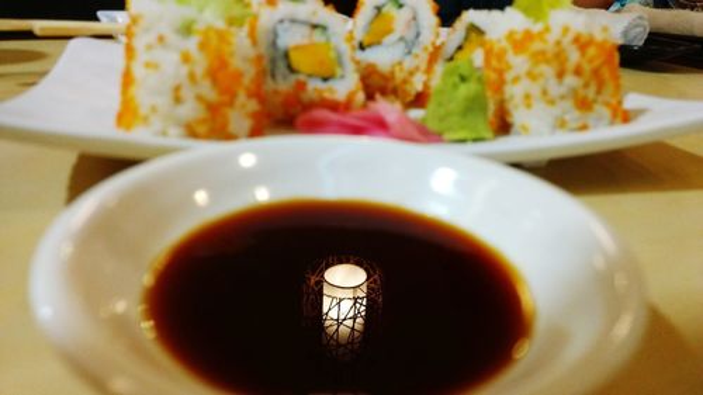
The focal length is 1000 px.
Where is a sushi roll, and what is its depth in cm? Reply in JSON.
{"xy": [550, 73], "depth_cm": 30.8}
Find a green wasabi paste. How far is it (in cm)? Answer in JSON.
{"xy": [459, 104], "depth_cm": 29.5}
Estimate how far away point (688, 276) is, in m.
0.24
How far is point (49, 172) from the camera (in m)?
0.27
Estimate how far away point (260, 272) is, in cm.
21.5
